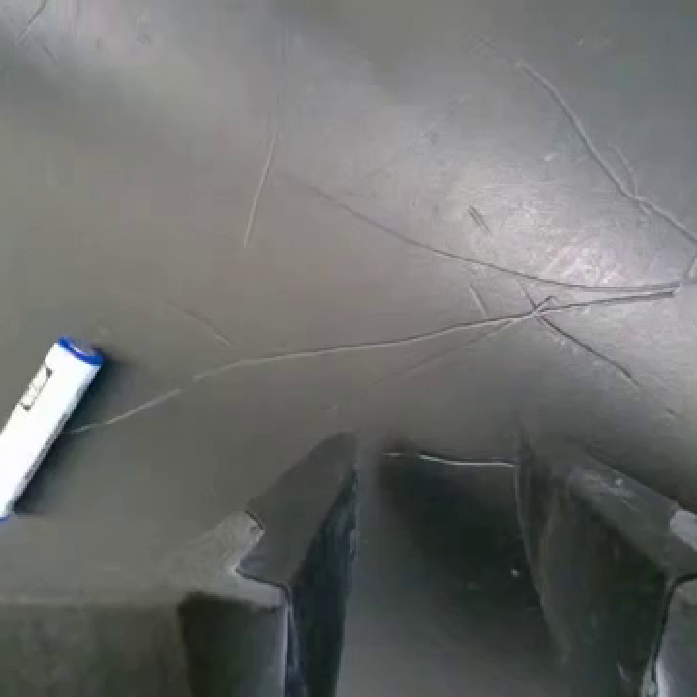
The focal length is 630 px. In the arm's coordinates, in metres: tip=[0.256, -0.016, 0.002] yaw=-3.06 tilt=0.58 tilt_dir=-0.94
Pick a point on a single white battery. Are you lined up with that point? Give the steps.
Single white battery: at (30, 430)
Going straight down, the gripper lands at: (445, 458)
Error right in the picture ≈ -0.087 m
Error up in the picture ≈ 0.005 m
Picture right, in the arm's axes = (cos(yaw), sin(yaw)) = (cos(-3.06), sin(-3.06)) = (-0.997, -0.082)
Picture up, in the arm's axes = (-sin(yaw), cos(yaw)) = (0.082, -0.997)
Move = error right × picture right + error up × picture up = -0.087 × (-0.997, -0.082) + 0.005 × (0.082, -0.997) = (0.087, 0.002) m
New position = tip + move = (0.256, -0.016) + (0.087, 0.002) = (0.343, -0.014) m
Distance to move = √(0.087² + 0.002²) = 0.087 m
Lined up (within 0.02 m)? 0.087 ≥ 0.02, so no
